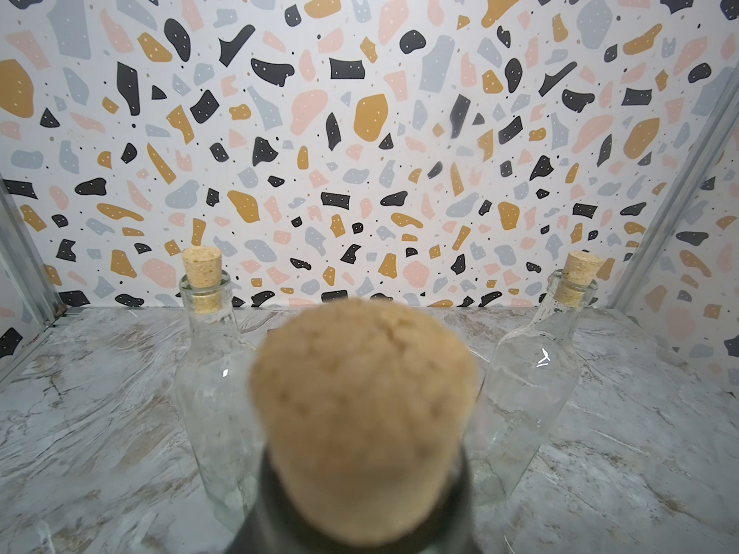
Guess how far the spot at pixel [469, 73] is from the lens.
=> 50.4 cm
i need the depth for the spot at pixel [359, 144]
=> 52.5 cm
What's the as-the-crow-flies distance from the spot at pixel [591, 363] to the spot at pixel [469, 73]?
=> 51.1 cm
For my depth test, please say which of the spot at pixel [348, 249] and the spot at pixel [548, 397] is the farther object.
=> the spot at pixel [348, 249]
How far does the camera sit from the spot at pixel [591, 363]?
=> 57.2 cm
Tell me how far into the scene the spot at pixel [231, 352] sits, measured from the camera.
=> 20.9 cm
